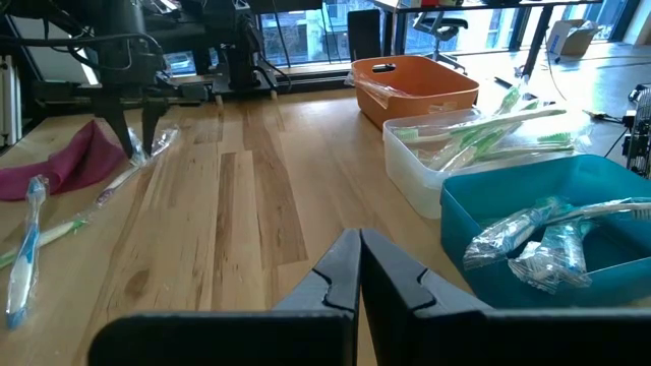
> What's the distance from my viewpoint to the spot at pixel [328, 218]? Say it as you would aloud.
three hundred sixty-five millimetres
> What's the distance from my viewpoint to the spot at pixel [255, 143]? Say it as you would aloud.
five hundred eight millimetres
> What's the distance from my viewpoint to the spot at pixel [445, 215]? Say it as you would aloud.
three hundred one millimetres
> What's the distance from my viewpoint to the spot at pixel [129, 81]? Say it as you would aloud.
three hundred seventy-five millimetres
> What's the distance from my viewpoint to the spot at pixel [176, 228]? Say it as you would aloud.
three hundred fifty-two millimetres
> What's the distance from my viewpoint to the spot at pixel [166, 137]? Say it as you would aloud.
five hundred eighteen millimetres
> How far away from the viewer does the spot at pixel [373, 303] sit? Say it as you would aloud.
eighty-three millimetres
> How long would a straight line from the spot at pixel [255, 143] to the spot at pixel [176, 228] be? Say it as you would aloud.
one hundred ninety-six millimetres
